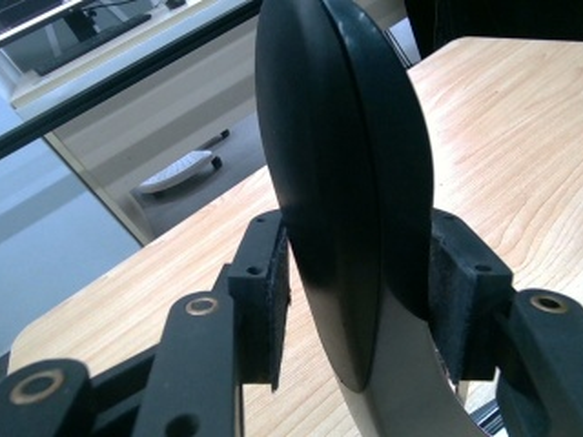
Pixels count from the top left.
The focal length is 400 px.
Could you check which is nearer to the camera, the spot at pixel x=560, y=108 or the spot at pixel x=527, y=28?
The spot at pixel x=560, y=108

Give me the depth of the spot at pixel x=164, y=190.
205 cm

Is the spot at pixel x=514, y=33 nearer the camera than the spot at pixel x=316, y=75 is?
Nope

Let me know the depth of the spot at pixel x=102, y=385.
6 cm

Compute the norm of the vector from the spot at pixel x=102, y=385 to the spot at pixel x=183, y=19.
135 cm

